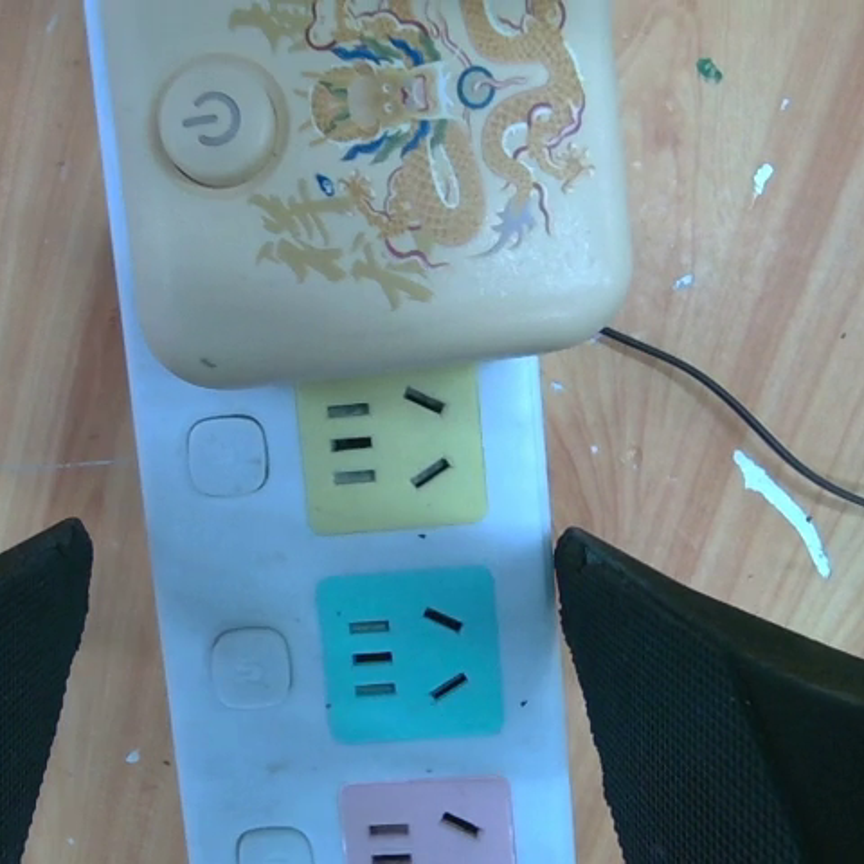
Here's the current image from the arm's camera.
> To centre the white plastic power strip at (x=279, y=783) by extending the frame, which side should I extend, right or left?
left
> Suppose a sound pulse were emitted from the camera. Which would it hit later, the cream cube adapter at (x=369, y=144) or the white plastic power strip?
the white plastic power strip
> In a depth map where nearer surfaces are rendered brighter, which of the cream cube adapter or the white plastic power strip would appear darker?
the white plastic power strip
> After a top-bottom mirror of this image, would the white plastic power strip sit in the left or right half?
left
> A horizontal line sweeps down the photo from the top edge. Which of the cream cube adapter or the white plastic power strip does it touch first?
the cream cube adapter
